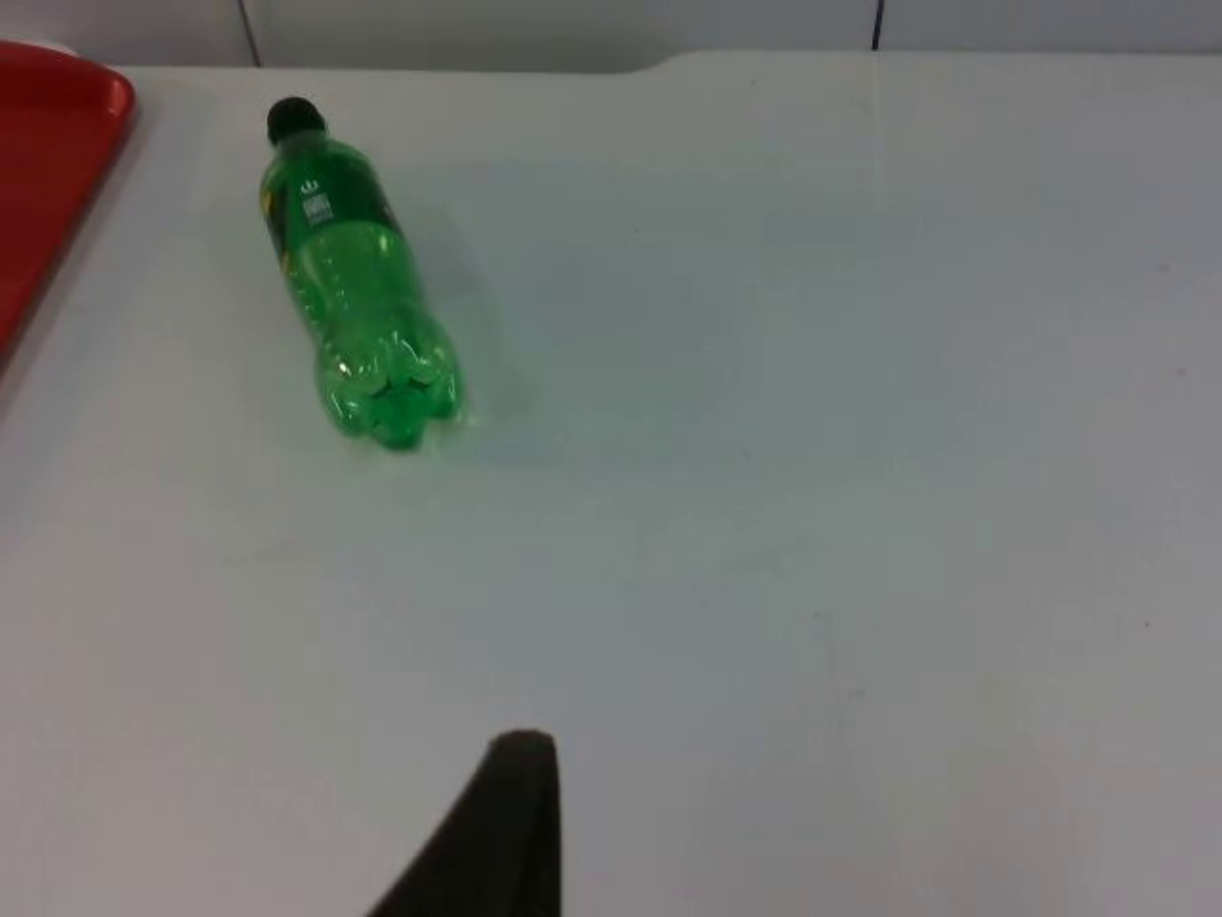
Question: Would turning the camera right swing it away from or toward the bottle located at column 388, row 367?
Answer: Away from.

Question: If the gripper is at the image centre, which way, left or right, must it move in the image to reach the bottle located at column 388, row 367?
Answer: Left.

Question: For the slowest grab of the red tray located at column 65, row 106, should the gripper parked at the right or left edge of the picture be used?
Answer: Right.

